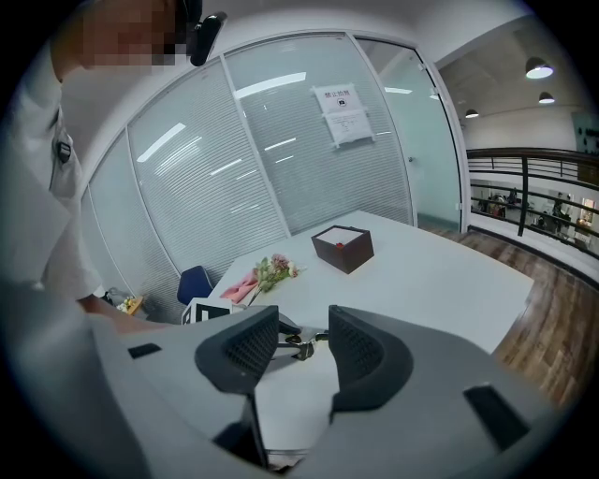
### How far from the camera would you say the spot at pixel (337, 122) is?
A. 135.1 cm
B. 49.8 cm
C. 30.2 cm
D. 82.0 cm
D

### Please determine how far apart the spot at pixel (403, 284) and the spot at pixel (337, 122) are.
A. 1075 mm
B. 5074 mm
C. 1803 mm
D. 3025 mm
A

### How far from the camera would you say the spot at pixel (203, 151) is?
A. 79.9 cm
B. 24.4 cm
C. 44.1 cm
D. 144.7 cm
A

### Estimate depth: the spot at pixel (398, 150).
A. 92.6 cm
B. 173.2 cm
A

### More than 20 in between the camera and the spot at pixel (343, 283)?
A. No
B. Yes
A

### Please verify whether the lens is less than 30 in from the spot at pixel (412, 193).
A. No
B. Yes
A

